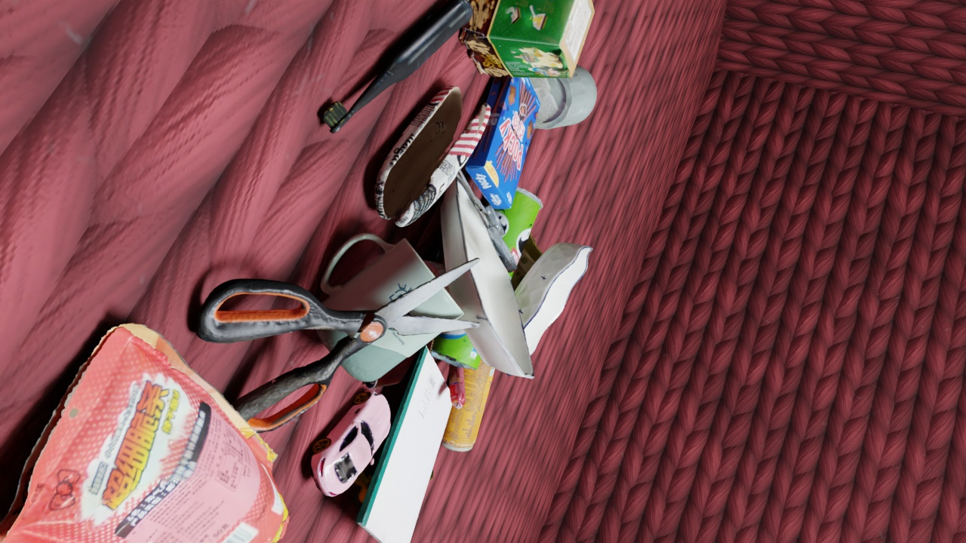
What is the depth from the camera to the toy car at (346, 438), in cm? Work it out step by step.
Edges: (314, 482), (389, 407)
True size across the line of sight ≈ 10.6 cm
Size in pixels = √((389 - 314)² + (482 - 407)²) = 106 px
Focal length ≈ 690 px
Depth = focal length · true size / size in pixels = 690 · 10.6 / 106 = 69.0 cm
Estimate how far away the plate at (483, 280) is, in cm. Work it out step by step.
Edges: (454, 181), (519, 377)
True size across the line of sight ≈ 21.7 cm
Size in pixels = √((519 - 454)² + (377 - 181)²) = 206 px
Depth = focal length · true size / size in pixels = 690 · 21.7 / 206 = 72.7 cm
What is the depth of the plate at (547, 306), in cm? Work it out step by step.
Edges: (592, 248), (526, 344)
True size across the line of sight ≈ 15.8 cm
Size in pixels = √((592 - 526)² + (344 - 248)²) = 116 px
Depth = focal length · true size / size in pixels = 690 · 15.8 / 116 = 94.0 cm
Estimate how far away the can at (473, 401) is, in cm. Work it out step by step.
Edges: (481, 361), (456, 451)
True size across the line of sight ≈ 13.5 cm
Size in pixels = √((481 - 456)² + (451 - 361)²) = 93 px
Depth = focal length · true size / size in pixels = 690 · 13.5 / 93 = 100.2 cm
